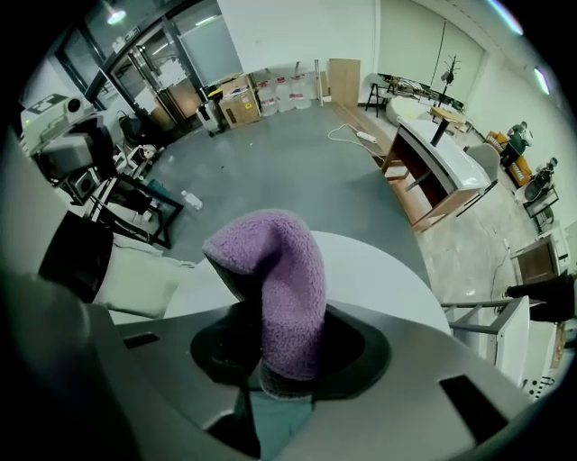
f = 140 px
**Question:** Please report the distance between the lens and the spot at [383, 275]. Report lengths in metres. Roughly is fine.
**Answer:** 0.15 meters.

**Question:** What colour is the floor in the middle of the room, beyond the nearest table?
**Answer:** Grey

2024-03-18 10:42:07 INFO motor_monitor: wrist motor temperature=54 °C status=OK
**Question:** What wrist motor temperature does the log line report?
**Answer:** 54 °C

**Question:** Checking: how far is the purple cloth at [279, 279] from my camera right now? Report lengths in metres. Roughly is fine.
**Answer:** 0.08 meters.

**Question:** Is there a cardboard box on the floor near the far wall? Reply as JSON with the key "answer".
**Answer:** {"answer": "yes"}

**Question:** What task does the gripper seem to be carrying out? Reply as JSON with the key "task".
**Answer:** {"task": "holding up a piece of fabric above a table"}

**Question:** Compute the depth of the point at [294, 297] in camera coordinates. Report lengths in metres. Roughly is fine.
**Answer:** 0.07 meters.

